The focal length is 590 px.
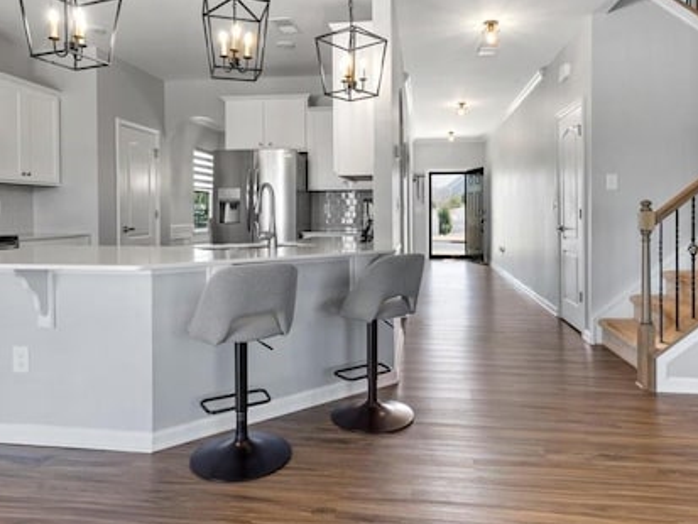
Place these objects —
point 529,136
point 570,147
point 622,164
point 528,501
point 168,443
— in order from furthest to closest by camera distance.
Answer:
point 529,136, point 570,147, point 622,164, point 168,443, point 528,501

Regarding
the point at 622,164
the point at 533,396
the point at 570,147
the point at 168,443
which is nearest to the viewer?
the point at 168,443

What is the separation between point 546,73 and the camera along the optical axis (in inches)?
252

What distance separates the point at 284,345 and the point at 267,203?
3073 mm

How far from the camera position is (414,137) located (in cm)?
1222

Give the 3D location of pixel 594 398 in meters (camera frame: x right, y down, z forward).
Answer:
(1.49, 0.82, 3.56)

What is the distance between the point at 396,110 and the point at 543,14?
1604mm

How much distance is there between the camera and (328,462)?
8.74 feet

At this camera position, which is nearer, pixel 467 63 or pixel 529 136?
pixel 467 63

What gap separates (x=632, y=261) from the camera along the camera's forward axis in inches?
188

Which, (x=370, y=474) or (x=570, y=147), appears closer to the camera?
(x=370, y=474)

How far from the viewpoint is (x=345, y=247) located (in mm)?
3737

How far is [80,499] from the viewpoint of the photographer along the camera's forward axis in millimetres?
2325

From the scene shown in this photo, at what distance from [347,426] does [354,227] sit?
3883 mm

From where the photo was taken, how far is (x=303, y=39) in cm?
533

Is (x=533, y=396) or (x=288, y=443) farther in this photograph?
(x=533, y=396)

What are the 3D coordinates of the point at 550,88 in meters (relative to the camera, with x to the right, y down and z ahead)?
(2.18, -1.88, 6.27)

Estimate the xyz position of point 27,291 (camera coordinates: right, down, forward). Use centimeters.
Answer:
(-156, 14, 285)

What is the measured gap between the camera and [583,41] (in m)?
4.93

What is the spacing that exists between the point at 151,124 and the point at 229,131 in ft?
3.13

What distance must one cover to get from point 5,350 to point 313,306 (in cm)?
158

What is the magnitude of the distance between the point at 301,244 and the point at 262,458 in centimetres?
171

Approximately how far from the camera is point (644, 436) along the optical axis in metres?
2.94
